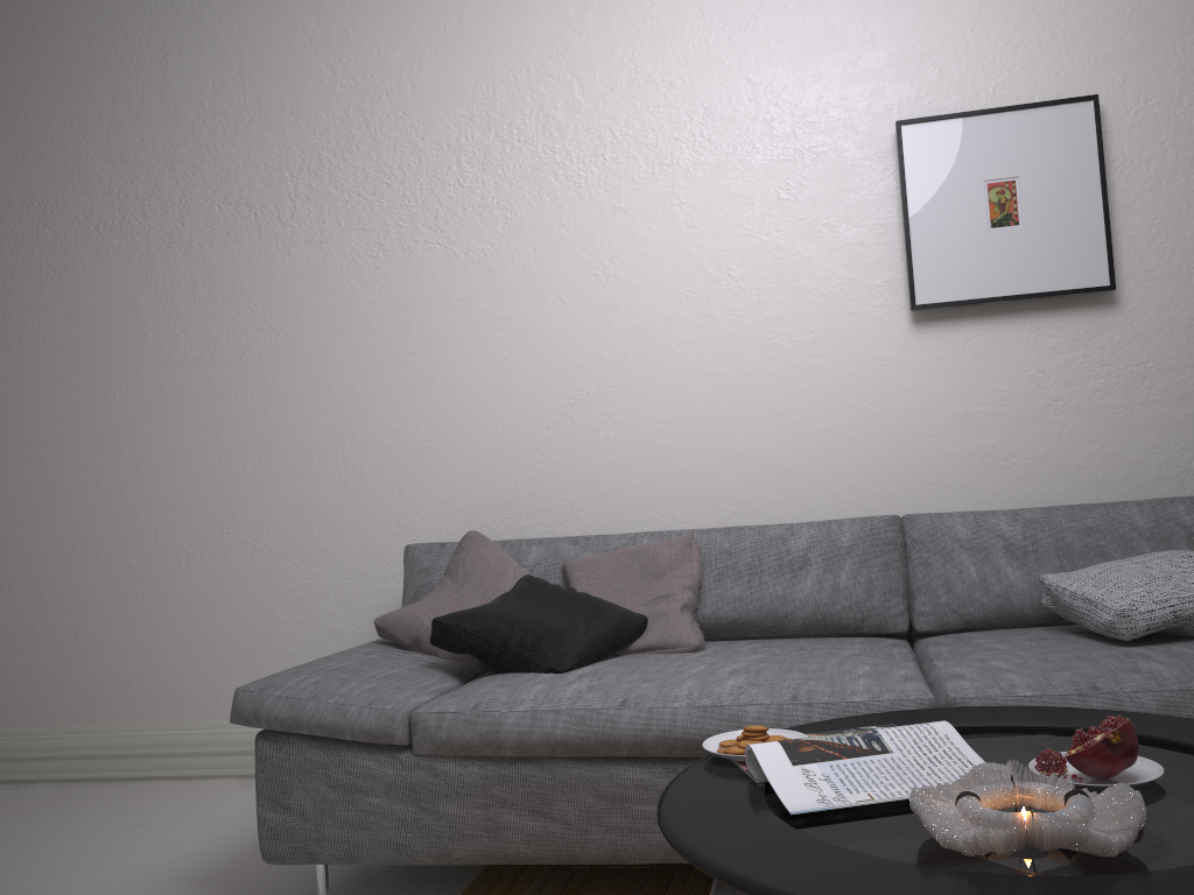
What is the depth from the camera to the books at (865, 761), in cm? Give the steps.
Opposite edges: (757, 782), (973, 750)
Actual span across the view ≈ 32.1 cm
Span in the image = √((973 - 757)² + (782 - 750)²) = 218 px
Focal length ≈ 1030 px
Distance from the camera = focal length × actual span / span in the image = 1030 × 32.1 / 218 = 151.7 cm
